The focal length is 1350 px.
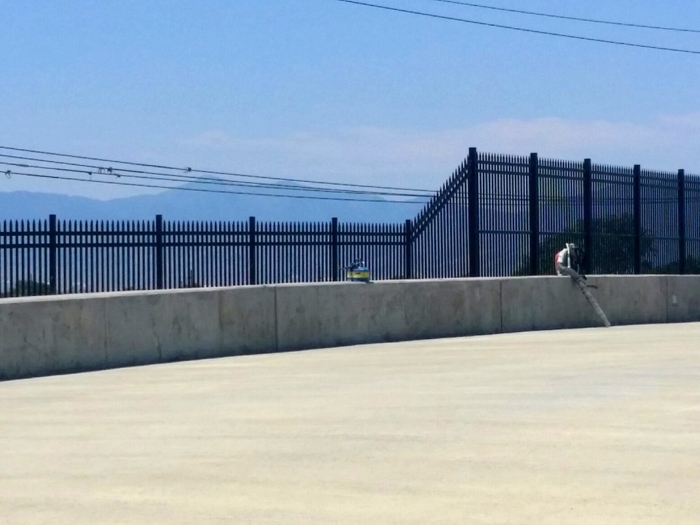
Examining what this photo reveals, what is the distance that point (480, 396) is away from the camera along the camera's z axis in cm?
1287

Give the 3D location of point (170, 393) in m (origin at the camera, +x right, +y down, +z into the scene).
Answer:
(-1.83, 1.33, 13.68)

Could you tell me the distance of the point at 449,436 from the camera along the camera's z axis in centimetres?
1022

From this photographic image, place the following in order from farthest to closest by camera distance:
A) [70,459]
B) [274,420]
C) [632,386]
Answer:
[632,386], [274,420], [70,459]

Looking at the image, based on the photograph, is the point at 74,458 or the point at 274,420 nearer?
the point at 74,458

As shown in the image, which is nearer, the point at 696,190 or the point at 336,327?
the point at 336,327

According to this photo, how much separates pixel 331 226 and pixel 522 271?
17.2ft

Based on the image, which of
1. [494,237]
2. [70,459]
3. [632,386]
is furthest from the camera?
[494,237]

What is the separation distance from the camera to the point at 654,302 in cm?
2680

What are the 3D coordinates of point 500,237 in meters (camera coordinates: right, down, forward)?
(2.69, -0.45, 24.07)

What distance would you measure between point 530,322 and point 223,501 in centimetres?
1674

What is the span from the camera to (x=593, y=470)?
28.3ft

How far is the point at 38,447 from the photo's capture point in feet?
33.1

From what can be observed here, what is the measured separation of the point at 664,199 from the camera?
92.5 ft

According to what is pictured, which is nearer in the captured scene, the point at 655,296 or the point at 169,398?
the point at 169,398

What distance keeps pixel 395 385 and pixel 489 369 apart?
6.87 feet

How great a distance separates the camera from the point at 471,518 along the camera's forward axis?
23.7 ft

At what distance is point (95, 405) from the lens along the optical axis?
1275cm

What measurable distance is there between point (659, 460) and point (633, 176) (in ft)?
61.7

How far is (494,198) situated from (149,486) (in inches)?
635

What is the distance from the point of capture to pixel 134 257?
1812 centimetres

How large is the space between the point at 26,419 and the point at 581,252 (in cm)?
1536

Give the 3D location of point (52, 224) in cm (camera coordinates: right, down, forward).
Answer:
(-377, -49, 1709)
